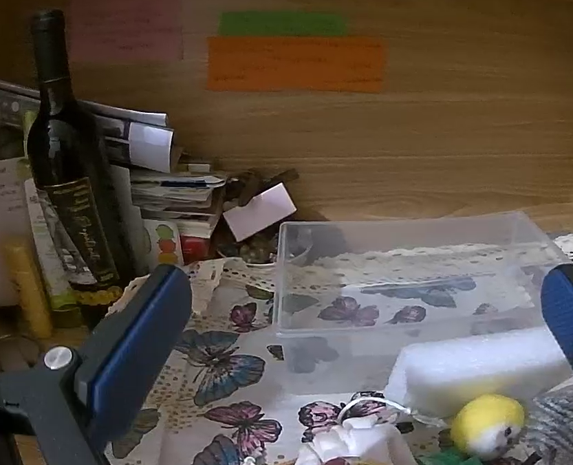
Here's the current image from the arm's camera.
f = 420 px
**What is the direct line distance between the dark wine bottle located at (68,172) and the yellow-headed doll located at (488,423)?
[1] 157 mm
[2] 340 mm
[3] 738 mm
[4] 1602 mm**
2

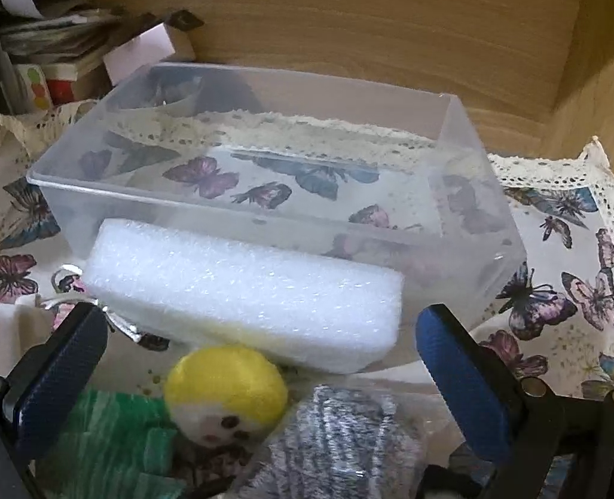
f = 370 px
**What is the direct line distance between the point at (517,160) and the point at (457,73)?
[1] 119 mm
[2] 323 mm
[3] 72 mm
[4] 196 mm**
1

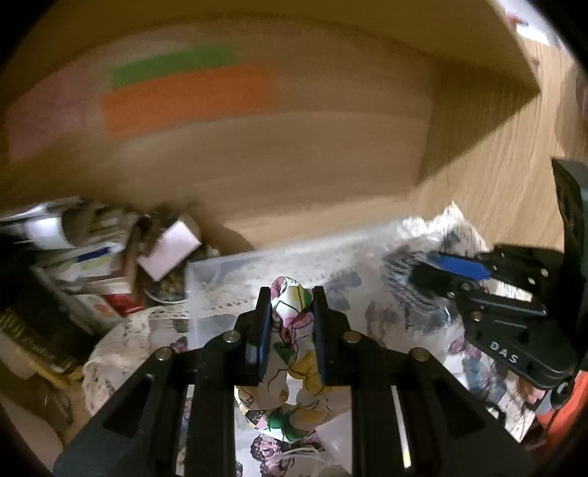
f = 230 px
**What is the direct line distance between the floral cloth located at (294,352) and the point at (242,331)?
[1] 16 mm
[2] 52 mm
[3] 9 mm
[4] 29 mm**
4

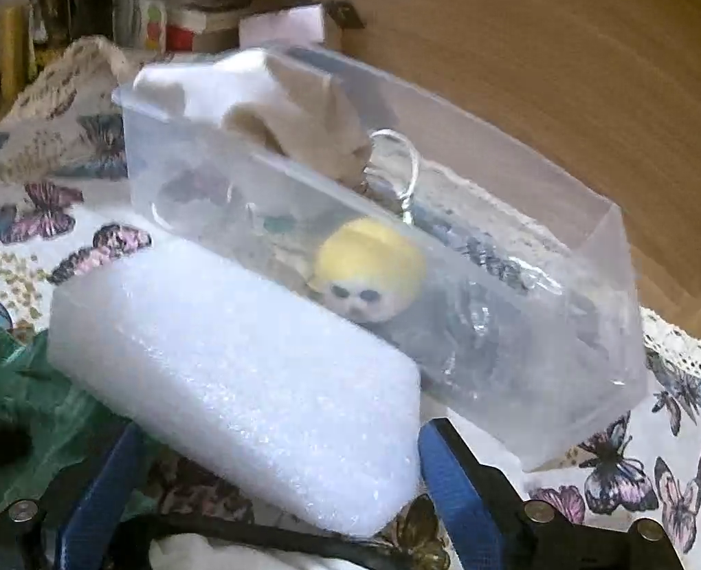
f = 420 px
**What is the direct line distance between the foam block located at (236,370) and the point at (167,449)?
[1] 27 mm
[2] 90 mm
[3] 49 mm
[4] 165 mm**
3

